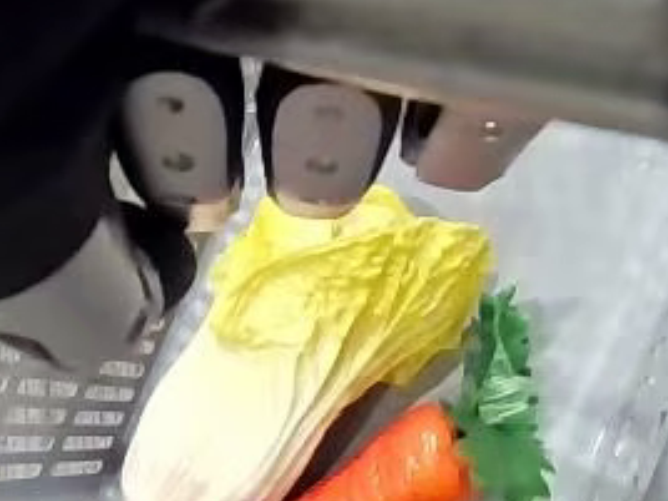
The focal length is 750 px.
Q1. camera to the point at (163,190) distance pls
(in centimeters) Number only.
A1. 10.1

Q2. From the camera, how far is the point at (584,46) in centimeters? Number only.
A2. 5.2

Q3. What depth does the camera see the point at (375,120) at in centimeters? Number only.
A3. 9.6

Q4. What's the straight distance from the point at (81,230) over to the point at (148,31) in centimeters? Number only.
A4. 2.4

Q5. Identify the one closer to the camera: the point at (464,133) or the point at (148,31).
A5. point at (148,31)

Q6. Camera-to-point at (81,230) range in centimeters? Number only.
A6. 7.9

Q7. distance camera the point at (619,415)
(in centimeters) Number only.
A7. 29.4

